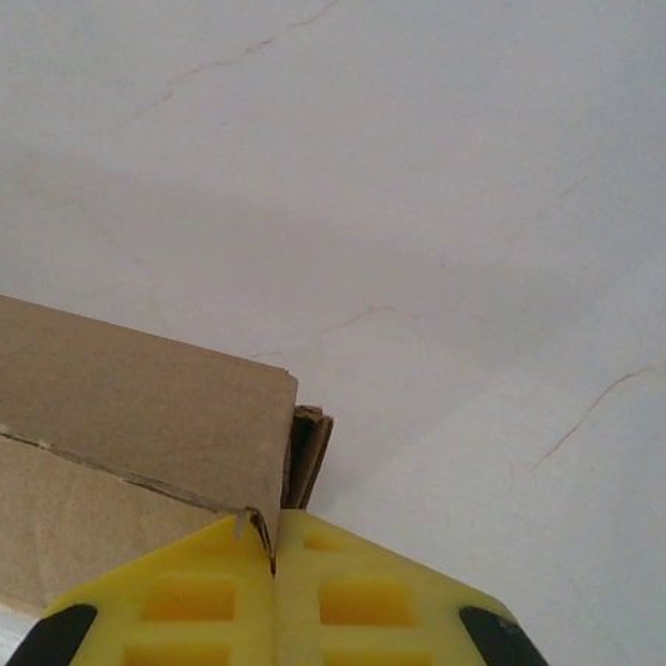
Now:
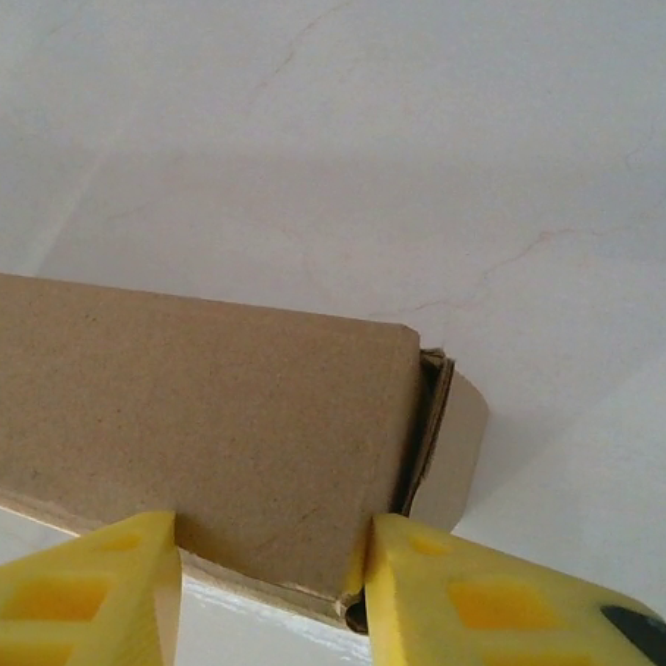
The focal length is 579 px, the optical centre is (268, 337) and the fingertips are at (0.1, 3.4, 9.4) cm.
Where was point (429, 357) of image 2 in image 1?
[307, 413]
